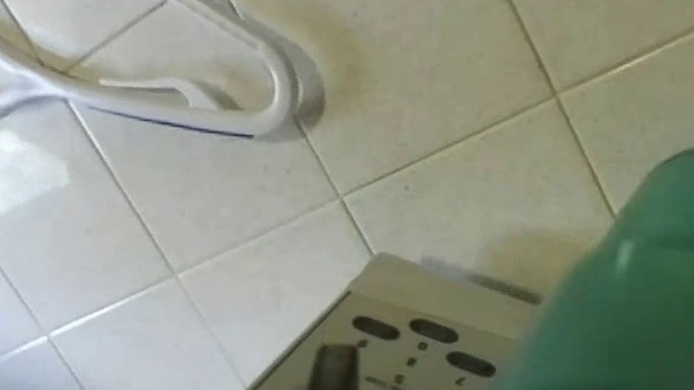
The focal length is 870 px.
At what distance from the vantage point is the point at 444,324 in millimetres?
325

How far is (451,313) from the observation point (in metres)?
0.33

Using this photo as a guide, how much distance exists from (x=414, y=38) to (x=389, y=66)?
1.6 centimetres

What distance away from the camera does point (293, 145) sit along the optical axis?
0.39 metres

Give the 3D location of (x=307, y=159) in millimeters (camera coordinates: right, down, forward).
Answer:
(-17, -15, 393)

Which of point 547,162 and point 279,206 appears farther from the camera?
point 279,206

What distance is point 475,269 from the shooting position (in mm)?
377

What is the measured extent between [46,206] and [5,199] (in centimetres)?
2.7

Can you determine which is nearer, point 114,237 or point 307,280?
point 307,280

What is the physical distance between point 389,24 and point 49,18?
168mm

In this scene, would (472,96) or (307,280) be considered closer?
(472,96)

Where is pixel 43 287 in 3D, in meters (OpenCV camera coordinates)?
(-0.165, 0.052, 0.491)

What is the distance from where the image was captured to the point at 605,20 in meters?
0.32

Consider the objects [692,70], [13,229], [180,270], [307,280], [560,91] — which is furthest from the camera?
[13,229]

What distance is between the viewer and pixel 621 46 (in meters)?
0.32

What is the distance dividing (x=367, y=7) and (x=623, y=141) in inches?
4.52

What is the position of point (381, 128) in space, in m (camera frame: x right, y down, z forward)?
(0.015, -0.028, 0.373)

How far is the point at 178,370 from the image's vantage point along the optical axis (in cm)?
47.1

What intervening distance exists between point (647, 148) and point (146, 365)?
29.3cm

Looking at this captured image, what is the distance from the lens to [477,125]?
0.35 metres

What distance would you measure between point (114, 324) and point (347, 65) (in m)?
0.21

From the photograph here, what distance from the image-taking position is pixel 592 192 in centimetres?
34.3

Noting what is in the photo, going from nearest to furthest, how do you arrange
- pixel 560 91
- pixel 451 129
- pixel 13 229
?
1. pixel 560 91
2. pixel 451 129
3. pixel 13 229
